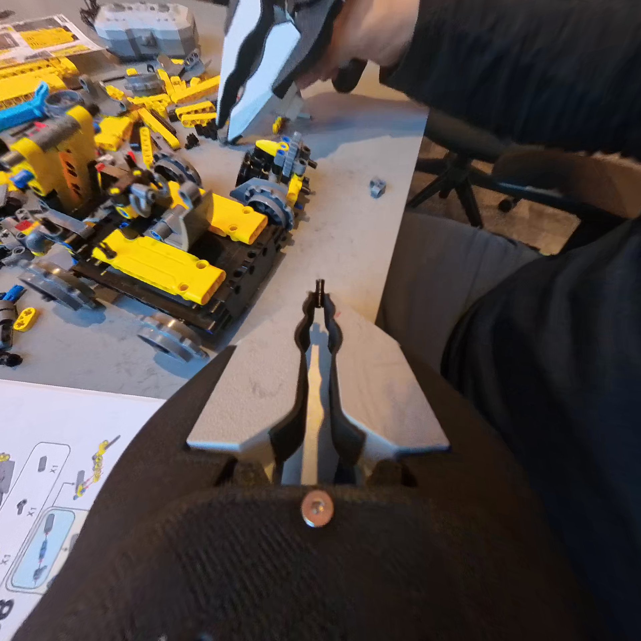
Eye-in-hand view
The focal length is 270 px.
Need depth of the point at (43, 75) from the camera.
Answer: 27.2 cm
From the camera, how far is the point at (244, 637)?
Answer: 3.7 cm
Which of these two is further from the camera: the point at (210, 135), the point at (83, 154)?
Answer: The point at (210, 135)
Can you tell how far the point at (53, 17) is from the camera?
Answer: 37.0 cm
farther from camera: the point at (233, 182) than the point at (237, 245)?
Answer: Yes
Based on this photo, what's the distance between the point at (237, 245) and the point at (53, 17)?
Answer: 52.5 cm
